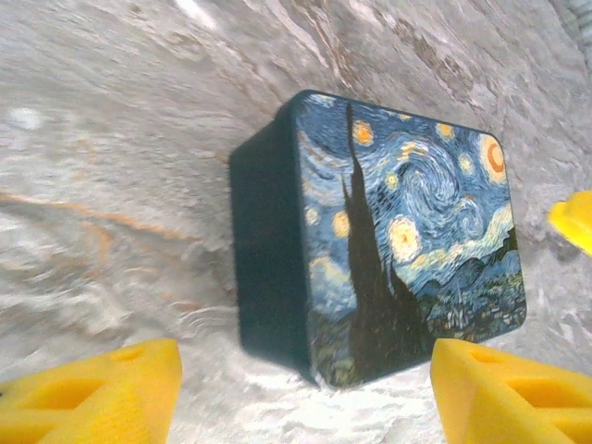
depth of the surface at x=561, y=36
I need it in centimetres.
55.8cm.
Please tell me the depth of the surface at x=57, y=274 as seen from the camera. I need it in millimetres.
Around 160mm.
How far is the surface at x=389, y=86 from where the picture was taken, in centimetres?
31.0cm from the camera.
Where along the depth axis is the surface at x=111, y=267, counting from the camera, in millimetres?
It's 172mm away.
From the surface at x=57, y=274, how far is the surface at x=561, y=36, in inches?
Looks like 28.5in.
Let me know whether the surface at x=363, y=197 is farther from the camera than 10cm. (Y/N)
Y
